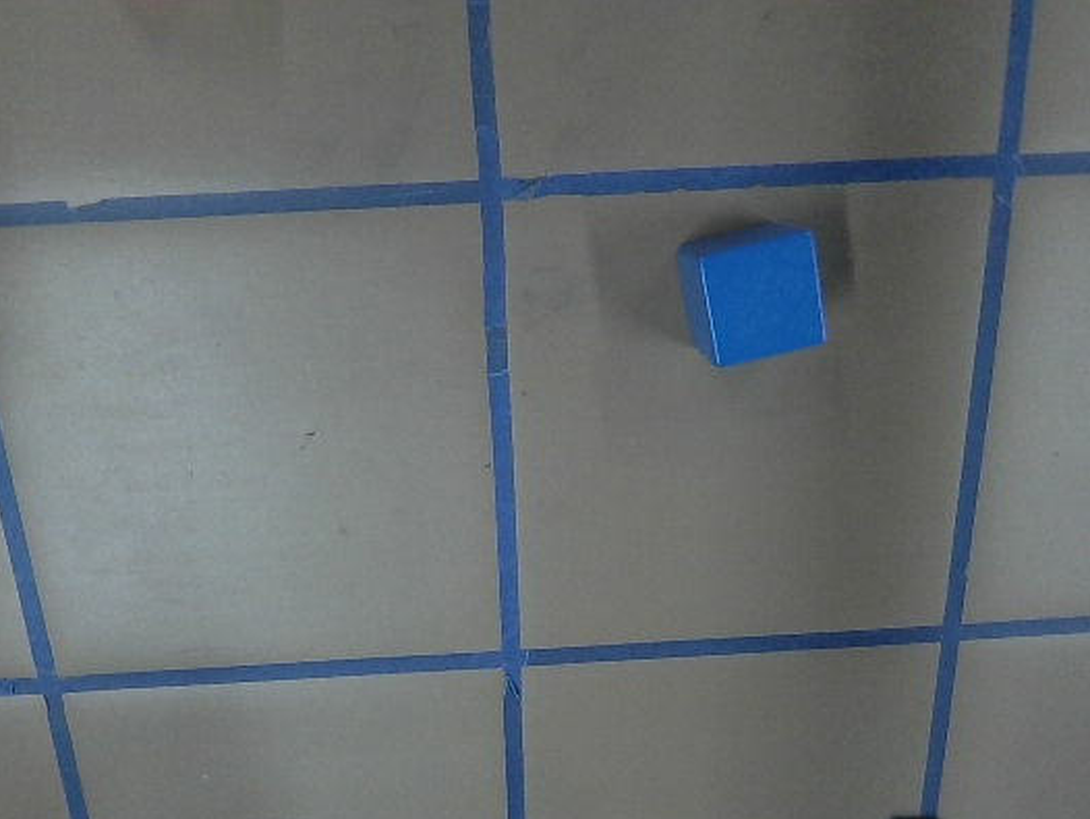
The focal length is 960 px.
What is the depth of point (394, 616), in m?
0.504
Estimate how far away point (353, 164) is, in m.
0.431
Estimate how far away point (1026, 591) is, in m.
0.513
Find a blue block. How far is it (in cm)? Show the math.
Position in the image: (753, 278)
Edge pixels: (740, 232), (769, 355)
Size in pixels = √((769 - 740)² + (355 - 232)²) = 126 px
Real size ≈ 5.5 cm
Distance = focal length · real size / size in pixels = 960 · 5.5 / 126 = 41.9 cm
